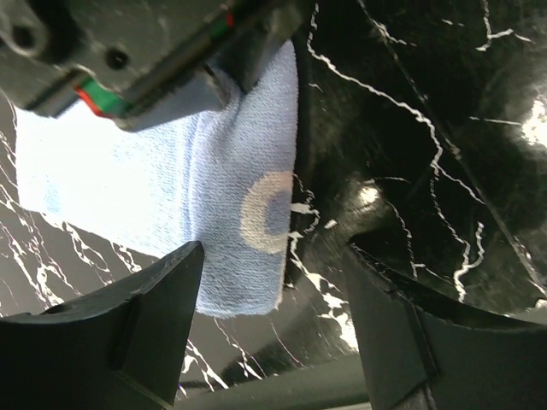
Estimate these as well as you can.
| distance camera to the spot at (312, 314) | 17 centimeters |
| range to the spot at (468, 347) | 5 centimeters |
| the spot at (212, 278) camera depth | 15 centimeters |
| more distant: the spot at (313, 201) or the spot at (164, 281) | the spot at (313, 201) |
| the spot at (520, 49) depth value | 10 centimeters |
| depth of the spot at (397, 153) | 13 centimeters |
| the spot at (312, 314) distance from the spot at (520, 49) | 14 centimeters |
